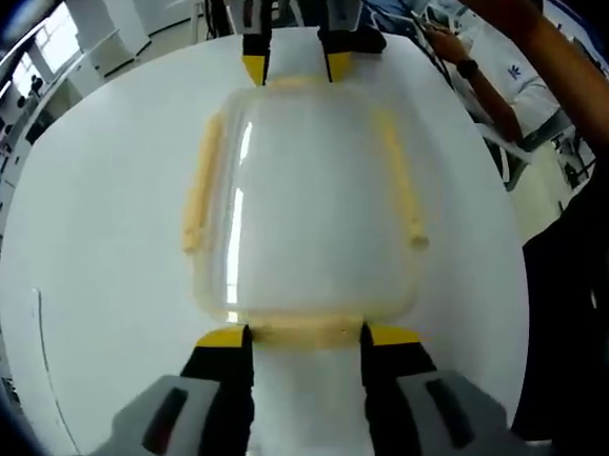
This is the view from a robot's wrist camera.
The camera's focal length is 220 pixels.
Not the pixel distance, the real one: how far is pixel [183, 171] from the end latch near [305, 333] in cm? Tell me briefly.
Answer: Best guess: 15.2 cm.
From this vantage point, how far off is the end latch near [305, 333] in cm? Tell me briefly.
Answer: 11.9 cm.
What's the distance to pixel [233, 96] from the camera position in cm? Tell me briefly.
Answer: 18.9 cm or so.
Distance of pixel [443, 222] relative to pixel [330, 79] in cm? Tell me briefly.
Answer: approx 17.4 cm
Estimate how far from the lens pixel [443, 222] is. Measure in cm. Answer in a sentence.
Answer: I'd estimate 14.0 cm.
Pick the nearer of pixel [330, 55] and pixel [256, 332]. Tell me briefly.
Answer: Pixel [256, 332], by the look of it.
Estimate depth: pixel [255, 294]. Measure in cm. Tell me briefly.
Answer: 12.7 cm from the camera.
